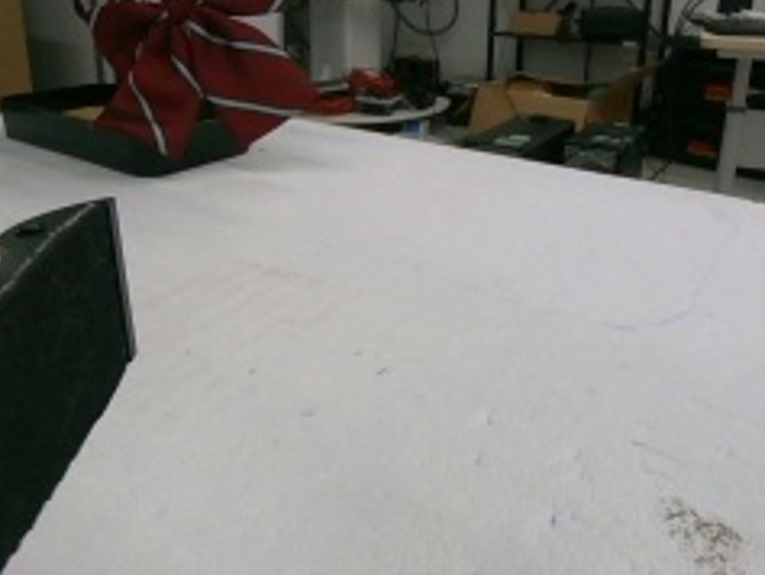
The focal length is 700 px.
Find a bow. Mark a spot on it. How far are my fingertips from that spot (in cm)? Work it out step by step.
Where the fingertips would meet: pixel (440, 236), depth: about 11.2 cm
Bow: pixel (192, 59), depth: about 44.6 cm
Forward = object depth - fingertip depth = 44.6 - 11.2 = 33.4 cm
Right of the fingertips: about -13.1 cm
Down from the fingertips: about -9.3 cm
Total distance = sqrt(forward^2 + right^2 + down^2) = sqrt(33.4^2 + (-13.1)^2 + (-9.3)^2) = 37.1 cm
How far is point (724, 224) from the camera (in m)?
0.388
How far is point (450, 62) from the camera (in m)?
3.602
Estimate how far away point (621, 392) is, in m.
0.236
